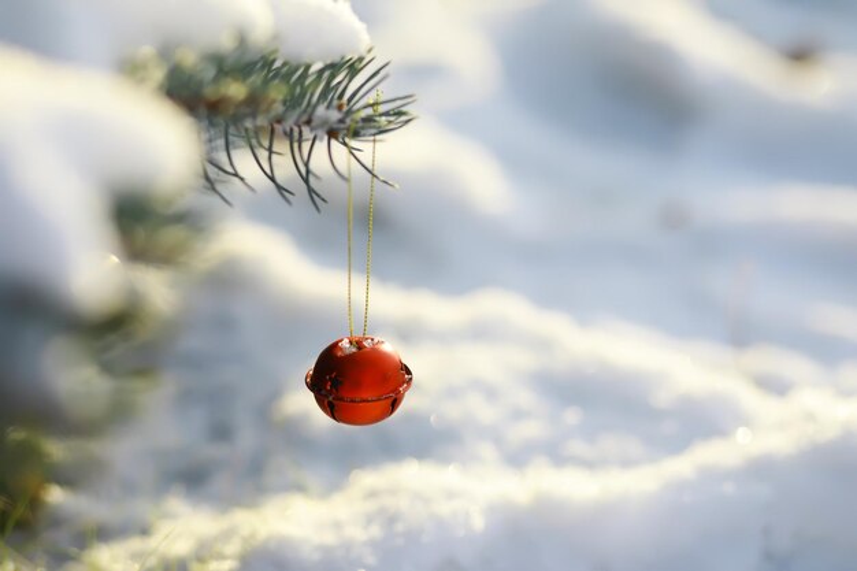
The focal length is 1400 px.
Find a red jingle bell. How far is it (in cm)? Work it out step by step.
Location: (359, 379)
Endpoints: (307, 382), (412, 377)
Span in pixels = √((412 - 307)² + (382 - 377)²) = 105 px
True span ≈ 4.0 cm
Depth = focal length · true span / span in pixels = 1400 · 4.0 / 105 = 53.3 cm
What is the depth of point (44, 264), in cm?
37.0
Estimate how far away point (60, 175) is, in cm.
37.6
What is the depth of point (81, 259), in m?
0.373
